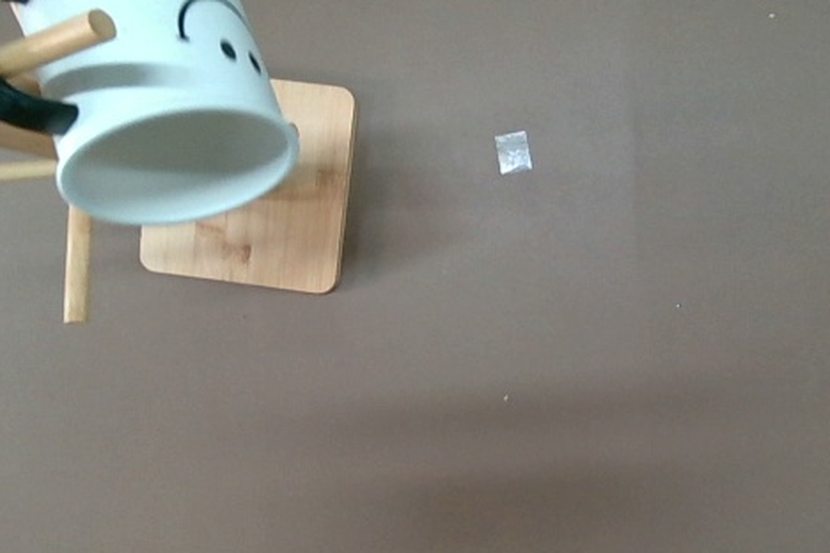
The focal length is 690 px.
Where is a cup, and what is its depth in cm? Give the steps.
Position in the image: (140, 116)
Endpoints: (9, 121), (247, 19)
Size in pixels = sqrt((247 - 9)**2 + (121 - 19)**2) = 259 px
Real size ~ 8.9 cm
Distance from the camera = focal length * real size / size in pixels = 690 * 8.9 / 259 = 23.7 cm
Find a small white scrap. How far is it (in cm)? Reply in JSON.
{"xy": [515, 158], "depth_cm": 53.3}
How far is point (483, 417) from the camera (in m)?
0.56
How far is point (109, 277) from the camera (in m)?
0.56
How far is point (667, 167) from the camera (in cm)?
52.7
